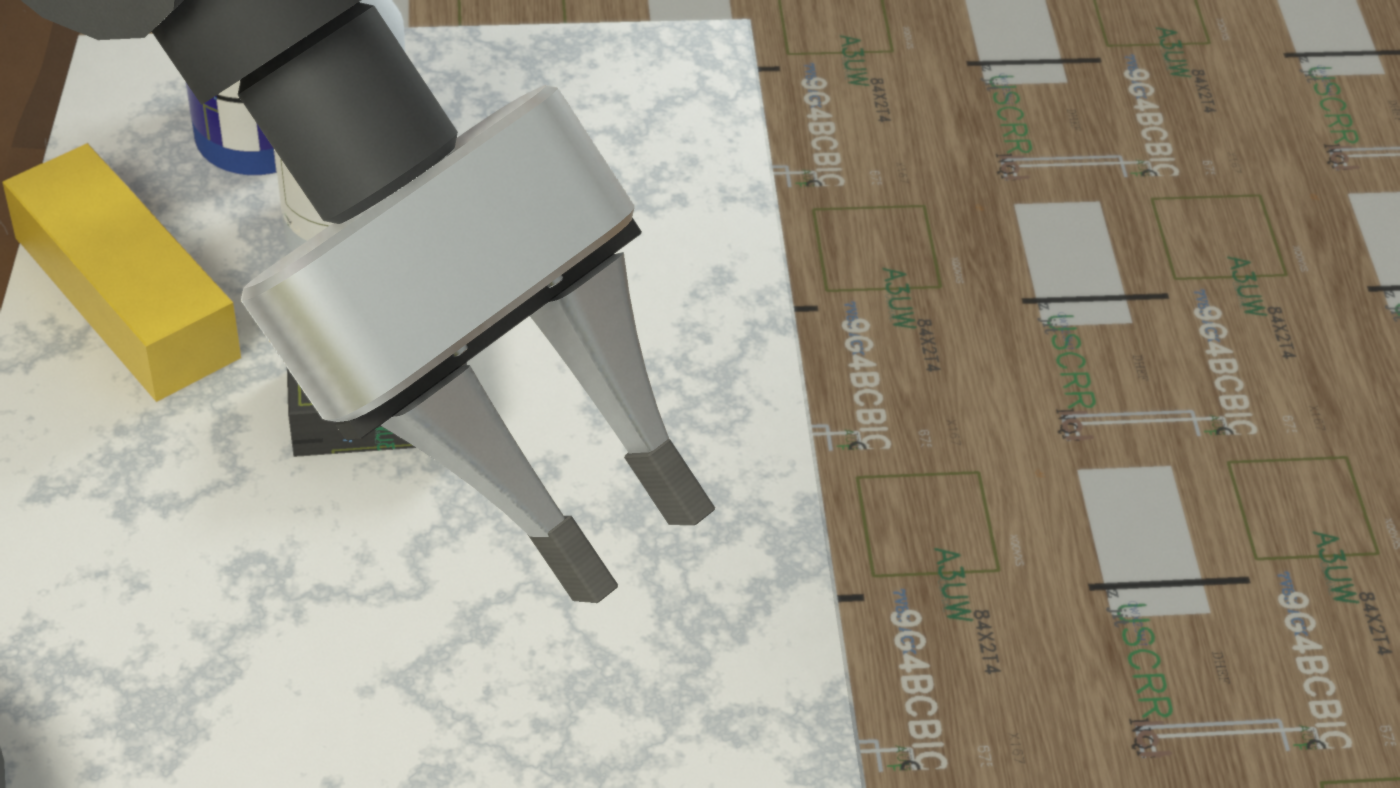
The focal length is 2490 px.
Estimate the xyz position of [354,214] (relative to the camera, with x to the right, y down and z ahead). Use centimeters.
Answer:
(-9.3, -4.8, 67.3)

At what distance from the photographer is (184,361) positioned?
101.2 cm

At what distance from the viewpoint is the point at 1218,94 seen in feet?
7.659

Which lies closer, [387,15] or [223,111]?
[387,15]

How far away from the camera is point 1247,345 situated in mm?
2125

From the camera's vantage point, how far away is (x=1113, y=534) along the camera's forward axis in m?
1.985

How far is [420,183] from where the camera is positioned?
0.668 m

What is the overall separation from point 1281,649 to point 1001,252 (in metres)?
0.457

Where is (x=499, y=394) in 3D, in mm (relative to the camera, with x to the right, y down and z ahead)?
(-83, 0, 1028)

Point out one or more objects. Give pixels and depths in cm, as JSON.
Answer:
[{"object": "block", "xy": [123, 271], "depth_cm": 101.6}]

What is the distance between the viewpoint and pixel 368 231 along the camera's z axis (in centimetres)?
66.1

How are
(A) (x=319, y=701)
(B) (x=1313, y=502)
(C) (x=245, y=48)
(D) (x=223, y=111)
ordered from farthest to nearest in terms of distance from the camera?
(B) (x=1313, y=502), (D) (x=223, y=111), (A) (x=319, y=701), (C) (x=245, y=48)

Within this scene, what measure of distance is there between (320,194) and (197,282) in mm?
356

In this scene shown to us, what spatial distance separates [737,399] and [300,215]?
200 millimetres

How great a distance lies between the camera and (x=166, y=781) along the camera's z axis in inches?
35.46

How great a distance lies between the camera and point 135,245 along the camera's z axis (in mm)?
1026

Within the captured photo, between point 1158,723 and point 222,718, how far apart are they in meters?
1.089

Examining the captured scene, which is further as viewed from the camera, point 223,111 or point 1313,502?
point 1313,502
